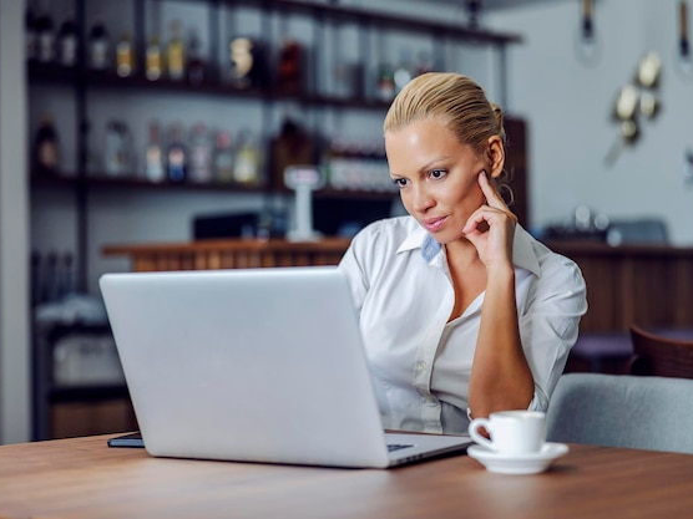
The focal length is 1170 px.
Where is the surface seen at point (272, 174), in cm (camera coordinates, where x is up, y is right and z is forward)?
(47, -41, 645)

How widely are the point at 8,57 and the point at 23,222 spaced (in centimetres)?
73

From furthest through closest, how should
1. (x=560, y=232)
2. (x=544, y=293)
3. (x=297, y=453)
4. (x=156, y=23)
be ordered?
(x=156, y=23), (x=560, y=232), (x=544, y=293), (x=297, y=453)

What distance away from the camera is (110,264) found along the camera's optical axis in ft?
19.3

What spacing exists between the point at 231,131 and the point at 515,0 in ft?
7.27

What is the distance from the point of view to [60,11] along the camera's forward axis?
578cm

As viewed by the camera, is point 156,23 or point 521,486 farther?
point 156,23

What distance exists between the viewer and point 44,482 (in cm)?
134

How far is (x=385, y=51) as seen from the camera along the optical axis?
23.9 feet

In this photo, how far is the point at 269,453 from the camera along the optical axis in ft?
4.61

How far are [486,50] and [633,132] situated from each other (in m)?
1.28

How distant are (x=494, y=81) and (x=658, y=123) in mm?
1292

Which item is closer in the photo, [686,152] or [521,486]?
[521,486]

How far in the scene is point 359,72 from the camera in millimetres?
6964

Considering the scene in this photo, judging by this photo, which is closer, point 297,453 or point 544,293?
point 297,453

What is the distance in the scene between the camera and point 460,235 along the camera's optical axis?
1.96m

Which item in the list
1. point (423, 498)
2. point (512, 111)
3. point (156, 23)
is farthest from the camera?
point (512, 111)

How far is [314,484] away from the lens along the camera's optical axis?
127 cm

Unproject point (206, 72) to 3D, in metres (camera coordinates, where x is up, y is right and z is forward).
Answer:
(1.01, -0.76, 6.33)

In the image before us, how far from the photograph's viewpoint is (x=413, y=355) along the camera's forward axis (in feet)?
6.35

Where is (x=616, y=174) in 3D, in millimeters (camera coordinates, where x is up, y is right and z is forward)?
(526, 1675, 7242)

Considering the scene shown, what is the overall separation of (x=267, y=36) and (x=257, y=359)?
545 centimetres

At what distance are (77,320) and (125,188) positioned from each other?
967 millimetres
